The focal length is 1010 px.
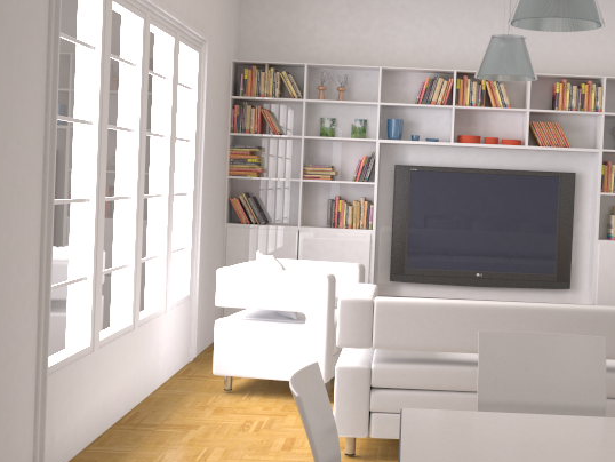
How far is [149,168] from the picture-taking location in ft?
21.9

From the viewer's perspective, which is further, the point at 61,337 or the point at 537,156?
the point at 537,156

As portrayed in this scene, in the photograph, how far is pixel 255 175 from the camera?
9225 millimetres

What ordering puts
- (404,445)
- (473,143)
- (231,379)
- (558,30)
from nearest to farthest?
(404,445), (558,30), (231,379), (473,143)

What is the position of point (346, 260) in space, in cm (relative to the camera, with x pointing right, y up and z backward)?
(36, -26, -911)

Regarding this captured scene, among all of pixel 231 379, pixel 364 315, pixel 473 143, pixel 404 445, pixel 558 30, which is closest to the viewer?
pixel 404 445

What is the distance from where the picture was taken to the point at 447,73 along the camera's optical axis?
920 centimetres

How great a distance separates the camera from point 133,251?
20.6 feet

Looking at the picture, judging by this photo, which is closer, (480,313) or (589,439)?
(589,439)

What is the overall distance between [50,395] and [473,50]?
5.69 metres

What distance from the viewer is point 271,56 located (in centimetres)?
947

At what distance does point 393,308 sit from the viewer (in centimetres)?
526

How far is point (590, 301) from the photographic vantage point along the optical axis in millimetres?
9005

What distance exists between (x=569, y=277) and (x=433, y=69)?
2273mm

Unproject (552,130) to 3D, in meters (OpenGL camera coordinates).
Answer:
(2.20, 0.90, -8.92)

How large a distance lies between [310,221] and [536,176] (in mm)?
2124

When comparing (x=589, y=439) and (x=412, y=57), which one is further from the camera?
(x=412, y=57)

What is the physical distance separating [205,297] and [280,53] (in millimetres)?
2476

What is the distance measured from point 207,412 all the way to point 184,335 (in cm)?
150

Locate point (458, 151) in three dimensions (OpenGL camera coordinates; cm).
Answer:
(140, 73, -925)

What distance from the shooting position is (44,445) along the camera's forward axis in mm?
4763

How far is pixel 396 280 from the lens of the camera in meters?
9.29

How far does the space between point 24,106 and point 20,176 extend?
11.7 inches
